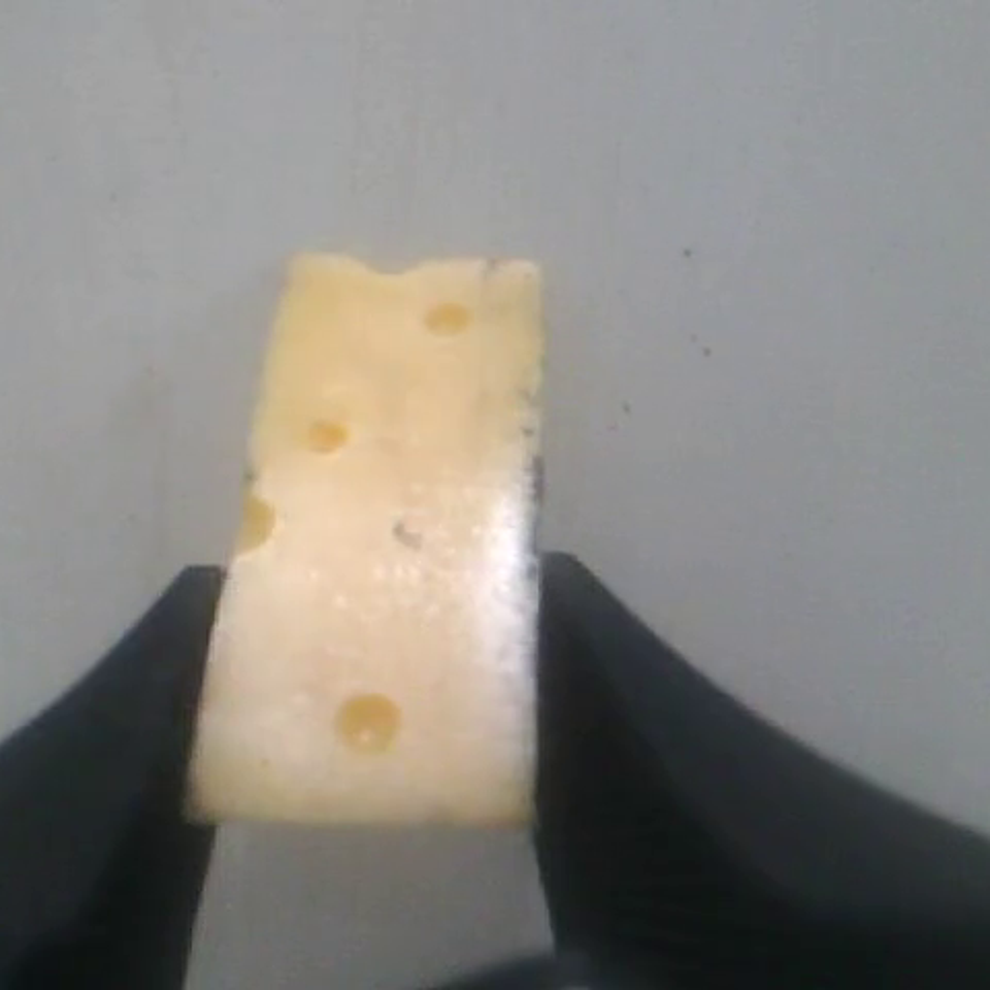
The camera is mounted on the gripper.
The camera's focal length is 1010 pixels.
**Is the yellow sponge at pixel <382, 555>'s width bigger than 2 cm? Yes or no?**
Yes

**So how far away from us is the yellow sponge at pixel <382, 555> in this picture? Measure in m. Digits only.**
0.108

